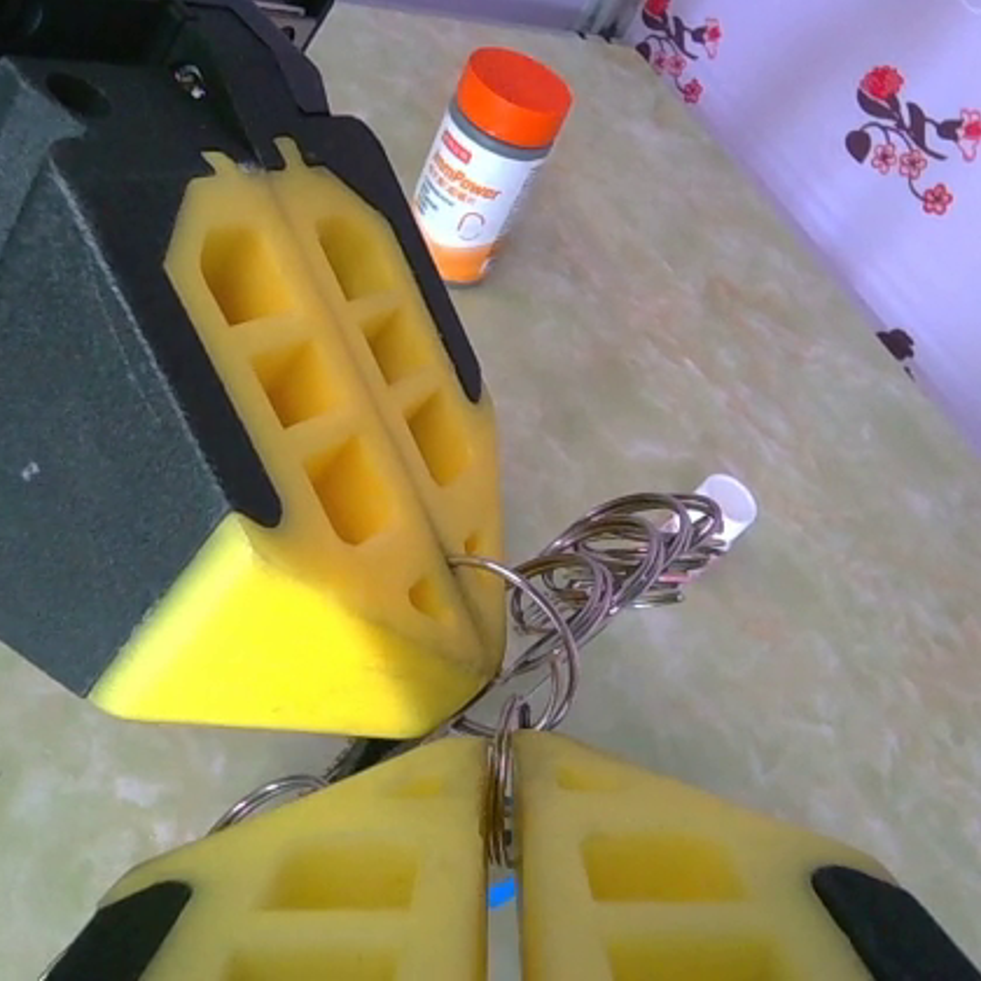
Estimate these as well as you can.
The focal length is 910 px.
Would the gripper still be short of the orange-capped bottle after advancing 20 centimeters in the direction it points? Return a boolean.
True
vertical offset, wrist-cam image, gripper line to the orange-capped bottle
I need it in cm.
Just 0.3 centimeters up.
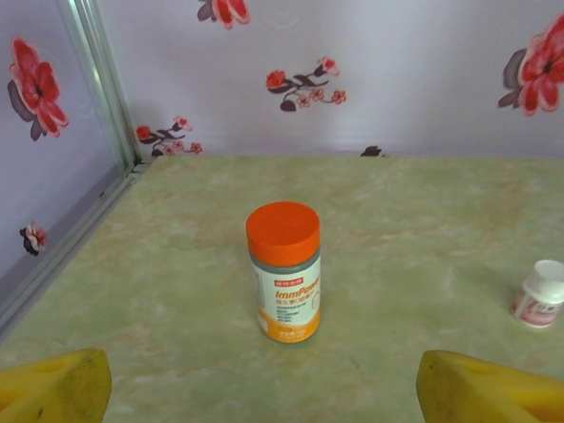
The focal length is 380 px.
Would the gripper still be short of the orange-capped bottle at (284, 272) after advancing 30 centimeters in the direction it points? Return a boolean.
False
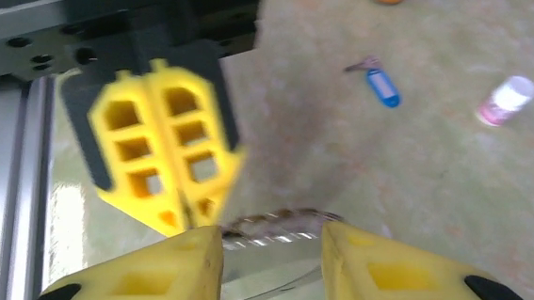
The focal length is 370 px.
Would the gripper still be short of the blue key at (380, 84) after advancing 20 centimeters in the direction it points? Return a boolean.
True
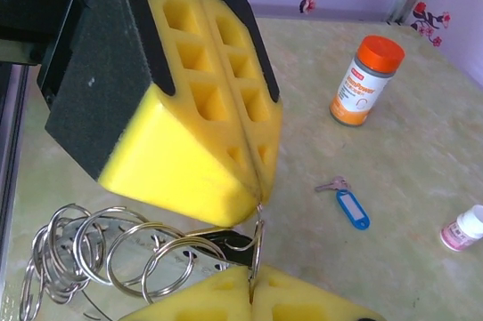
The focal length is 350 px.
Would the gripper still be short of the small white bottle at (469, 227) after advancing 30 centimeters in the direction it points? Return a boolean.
False
